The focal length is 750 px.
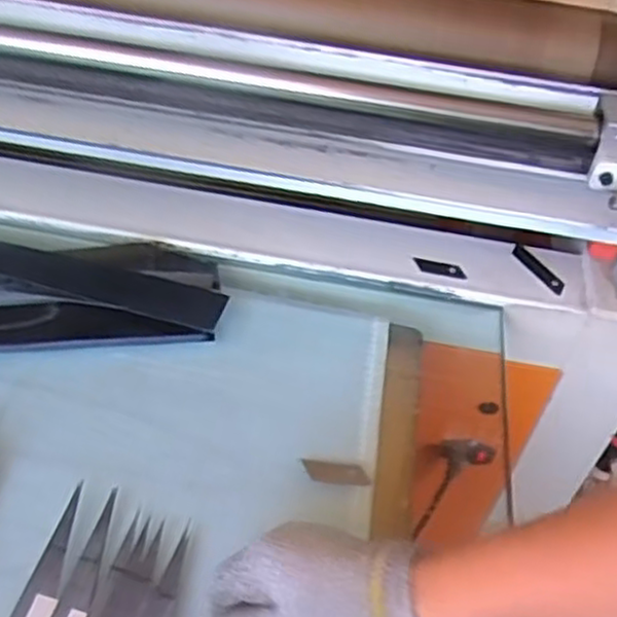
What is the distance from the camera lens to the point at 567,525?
34.5 cm

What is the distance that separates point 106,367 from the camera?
58.2 cm

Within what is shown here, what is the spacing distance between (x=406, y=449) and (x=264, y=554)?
19.9 centimetres

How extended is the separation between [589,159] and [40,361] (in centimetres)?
44.9

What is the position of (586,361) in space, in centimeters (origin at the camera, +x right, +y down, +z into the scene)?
(25.9, 4.9, 69.6)

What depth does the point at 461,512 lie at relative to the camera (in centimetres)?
83.3

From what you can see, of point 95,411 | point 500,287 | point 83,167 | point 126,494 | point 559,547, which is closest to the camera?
point 559,547

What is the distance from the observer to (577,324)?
665 mm

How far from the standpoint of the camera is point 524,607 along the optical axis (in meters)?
0.342

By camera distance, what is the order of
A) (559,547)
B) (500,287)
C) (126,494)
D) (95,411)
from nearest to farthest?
(559,547)
(126,494)
(95,411)
(500,287)

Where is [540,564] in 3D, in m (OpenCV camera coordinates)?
(0.106, 0.116, 0.342)

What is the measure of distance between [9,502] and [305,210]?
372mm

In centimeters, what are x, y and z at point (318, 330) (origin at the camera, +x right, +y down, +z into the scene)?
(0.8, 1.9, 62.8)

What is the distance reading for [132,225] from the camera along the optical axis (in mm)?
697

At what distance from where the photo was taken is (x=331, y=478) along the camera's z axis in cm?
52.6

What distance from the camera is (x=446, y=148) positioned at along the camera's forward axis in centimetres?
57.9

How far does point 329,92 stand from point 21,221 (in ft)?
1.073

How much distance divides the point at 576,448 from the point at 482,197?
0.329 metres

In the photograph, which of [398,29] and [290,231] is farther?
[290,231]

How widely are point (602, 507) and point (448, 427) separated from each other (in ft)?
1.481

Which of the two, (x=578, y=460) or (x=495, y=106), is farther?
(x=578, y=460)

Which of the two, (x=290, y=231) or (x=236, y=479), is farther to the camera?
(x=290, y=231)

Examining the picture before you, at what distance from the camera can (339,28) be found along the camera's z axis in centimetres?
62.1
